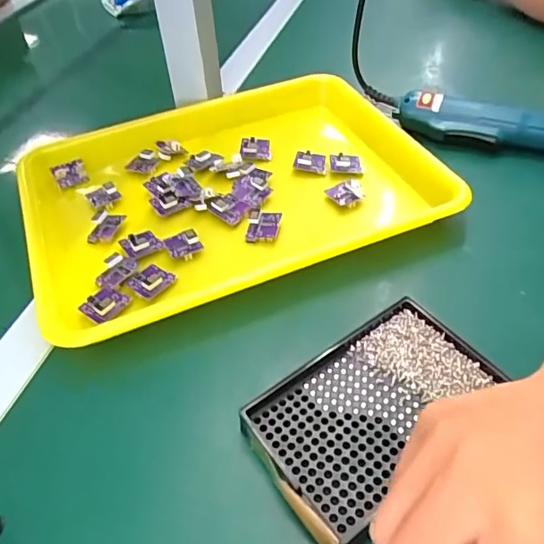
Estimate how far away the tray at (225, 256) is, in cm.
43.3
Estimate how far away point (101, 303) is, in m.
0.351
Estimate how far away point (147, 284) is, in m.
0.361
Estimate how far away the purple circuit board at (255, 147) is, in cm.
48.5
